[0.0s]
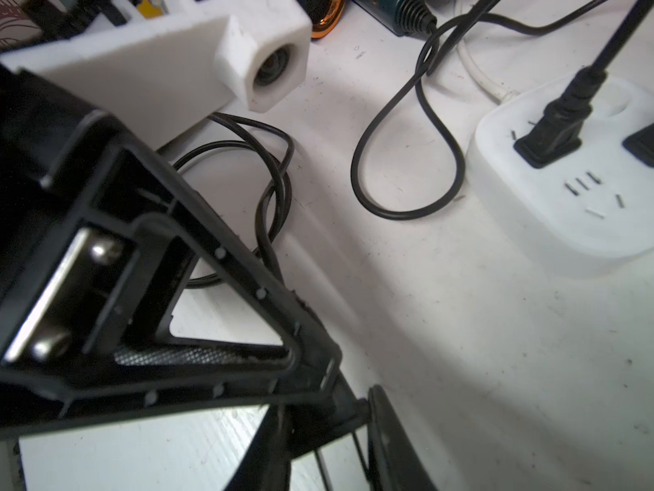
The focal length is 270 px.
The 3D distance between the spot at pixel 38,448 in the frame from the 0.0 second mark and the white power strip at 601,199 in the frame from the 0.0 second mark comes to 32.2cm.
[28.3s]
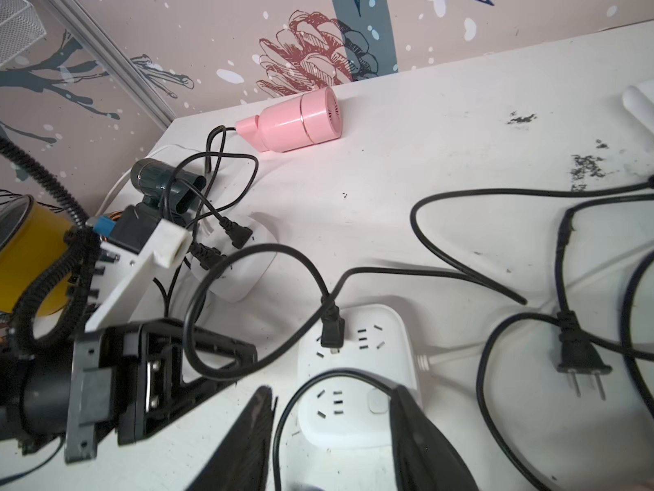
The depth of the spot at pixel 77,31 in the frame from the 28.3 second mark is 59.2cm.
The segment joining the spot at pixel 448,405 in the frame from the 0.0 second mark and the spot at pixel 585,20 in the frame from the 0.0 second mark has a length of 28.7cm.
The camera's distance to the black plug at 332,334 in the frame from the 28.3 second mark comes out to 23.0cm.
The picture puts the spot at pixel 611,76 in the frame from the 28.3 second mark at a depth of 30.0cm.
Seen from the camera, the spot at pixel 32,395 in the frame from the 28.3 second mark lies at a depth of 16.7cm.
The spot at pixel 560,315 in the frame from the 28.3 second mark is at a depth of 20.4cm.
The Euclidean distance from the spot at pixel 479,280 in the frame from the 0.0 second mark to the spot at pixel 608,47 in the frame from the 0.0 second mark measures 10.2cm.
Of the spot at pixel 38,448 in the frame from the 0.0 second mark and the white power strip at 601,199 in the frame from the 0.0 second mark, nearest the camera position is the white power strip at 601,199 in the frame from the 0.0 second mark.
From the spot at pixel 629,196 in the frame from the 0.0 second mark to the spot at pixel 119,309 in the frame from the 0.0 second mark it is 20.0cm.
